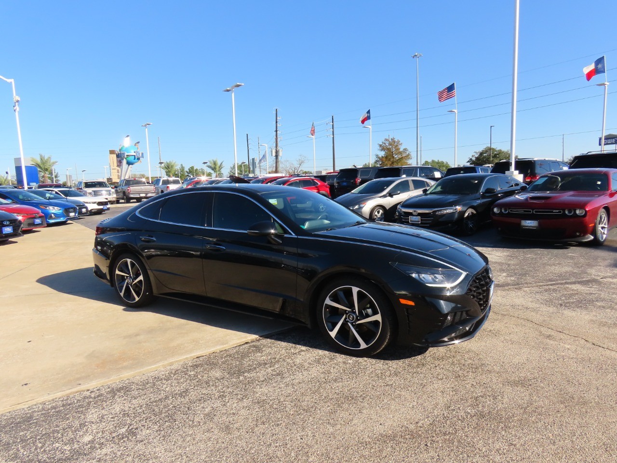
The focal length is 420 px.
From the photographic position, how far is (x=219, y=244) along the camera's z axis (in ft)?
14.5

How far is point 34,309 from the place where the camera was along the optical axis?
539 centimetres

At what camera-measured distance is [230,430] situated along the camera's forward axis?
8.93 feet

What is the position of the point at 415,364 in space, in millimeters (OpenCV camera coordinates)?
(889, 1110, 3531)

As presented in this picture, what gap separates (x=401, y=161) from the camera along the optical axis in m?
49.2

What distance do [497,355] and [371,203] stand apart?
8.43m

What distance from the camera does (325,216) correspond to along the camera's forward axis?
4.62 metres

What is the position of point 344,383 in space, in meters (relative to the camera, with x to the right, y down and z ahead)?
(0.28, 1.17, 3.26)

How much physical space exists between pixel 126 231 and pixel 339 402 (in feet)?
11.7

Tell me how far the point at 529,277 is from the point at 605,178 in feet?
14.0

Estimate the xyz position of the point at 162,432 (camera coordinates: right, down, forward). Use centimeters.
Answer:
(-94, 129, 272)

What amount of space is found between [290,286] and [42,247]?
31.1ft

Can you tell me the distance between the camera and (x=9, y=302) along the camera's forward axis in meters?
5.74

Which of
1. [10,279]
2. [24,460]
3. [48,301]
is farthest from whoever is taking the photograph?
[10,279]

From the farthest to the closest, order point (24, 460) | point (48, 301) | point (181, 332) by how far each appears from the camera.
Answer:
point (48, 301) > point (181, 332) > point (24, 460)

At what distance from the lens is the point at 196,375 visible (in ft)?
11.4

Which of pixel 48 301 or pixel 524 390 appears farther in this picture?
pixel 48 301

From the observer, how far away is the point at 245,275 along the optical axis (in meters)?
4.20

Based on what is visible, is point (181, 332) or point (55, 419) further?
point (181, 332)

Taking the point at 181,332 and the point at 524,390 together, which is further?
the point at 181,332

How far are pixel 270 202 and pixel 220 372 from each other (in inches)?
68.9

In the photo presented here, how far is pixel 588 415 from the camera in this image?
274cm

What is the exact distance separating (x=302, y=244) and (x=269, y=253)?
36cm
